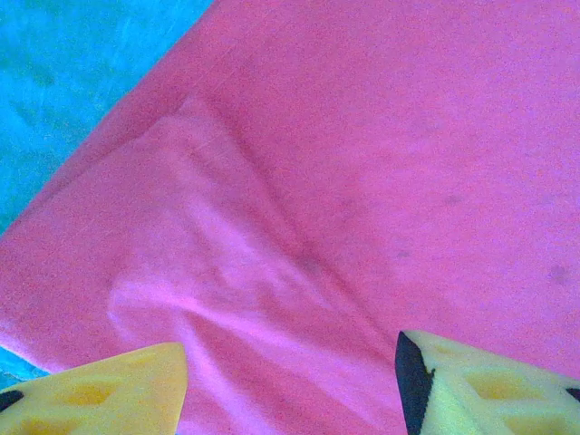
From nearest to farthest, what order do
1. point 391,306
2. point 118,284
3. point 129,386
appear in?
1. point 129,386
2. point 118,284
3. point 391,306

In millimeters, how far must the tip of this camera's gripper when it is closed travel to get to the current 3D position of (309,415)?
112

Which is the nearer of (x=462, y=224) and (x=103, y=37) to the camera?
(x=103, y=37)

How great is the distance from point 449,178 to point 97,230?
0.16 m

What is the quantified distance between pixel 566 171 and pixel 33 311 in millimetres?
253

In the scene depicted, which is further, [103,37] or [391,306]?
[391,306]

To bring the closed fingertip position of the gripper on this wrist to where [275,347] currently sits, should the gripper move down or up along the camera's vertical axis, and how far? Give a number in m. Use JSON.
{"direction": "down", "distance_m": 0.027}

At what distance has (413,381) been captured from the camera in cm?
8.1

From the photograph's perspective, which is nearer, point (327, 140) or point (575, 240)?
point (327, 140)

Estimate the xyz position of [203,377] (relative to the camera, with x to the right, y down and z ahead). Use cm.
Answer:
(-3.9, 7.6, 16.9)

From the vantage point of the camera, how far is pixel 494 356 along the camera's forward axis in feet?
0.24

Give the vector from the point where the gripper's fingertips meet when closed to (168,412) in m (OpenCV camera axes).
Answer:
(-0.028, 0.010, -0.012)

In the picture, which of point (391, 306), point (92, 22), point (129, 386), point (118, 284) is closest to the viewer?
point (129, 386)

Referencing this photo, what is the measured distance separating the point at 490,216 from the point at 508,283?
0.128ft

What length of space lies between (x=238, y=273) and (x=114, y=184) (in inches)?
2.51

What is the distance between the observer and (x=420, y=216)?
165 mm

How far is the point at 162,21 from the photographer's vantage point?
13.2 cm

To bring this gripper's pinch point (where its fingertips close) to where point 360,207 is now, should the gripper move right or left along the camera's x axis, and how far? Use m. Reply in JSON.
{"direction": "right", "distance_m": 0.032}

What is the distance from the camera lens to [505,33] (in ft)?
0.50

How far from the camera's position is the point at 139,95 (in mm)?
137

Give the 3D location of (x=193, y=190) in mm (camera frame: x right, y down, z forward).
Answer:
(-38, -12, 149)

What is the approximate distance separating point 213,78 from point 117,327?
11.5 cm

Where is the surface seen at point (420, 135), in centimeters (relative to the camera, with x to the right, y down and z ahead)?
(6.0, -3.7, 15.6)

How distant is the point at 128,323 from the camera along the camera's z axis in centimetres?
15.8

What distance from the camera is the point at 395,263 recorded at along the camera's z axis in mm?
169

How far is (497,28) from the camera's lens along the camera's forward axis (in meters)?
0.15

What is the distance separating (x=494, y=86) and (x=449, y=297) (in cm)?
10.1
